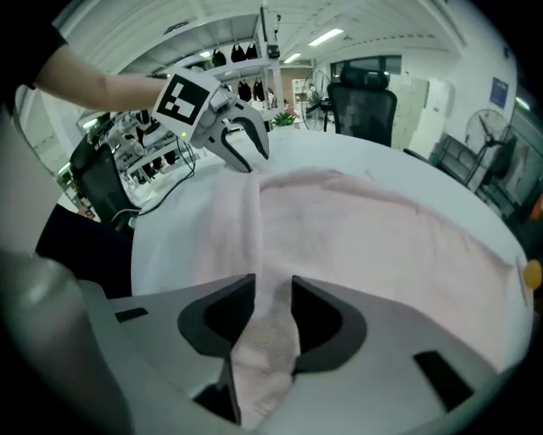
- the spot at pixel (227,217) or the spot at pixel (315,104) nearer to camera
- I'd say the spot at pixel (227,217).
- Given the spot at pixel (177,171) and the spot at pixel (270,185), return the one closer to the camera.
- The spot at pixel (270,185) is closest.
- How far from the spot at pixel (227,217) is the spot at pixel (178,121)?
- Somewhere around 5.7 inches.
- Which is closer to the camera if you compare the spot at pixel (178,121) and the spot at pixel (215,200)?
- The spot at pixel (178,121), I think.
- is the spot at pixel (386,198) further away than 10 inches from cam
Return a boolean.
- false
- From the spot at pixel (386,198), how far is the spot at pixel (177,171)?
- I'd say 75.7 inches.
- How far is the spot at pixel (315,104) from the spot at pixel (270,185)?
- That's roughly 62.0 inches.
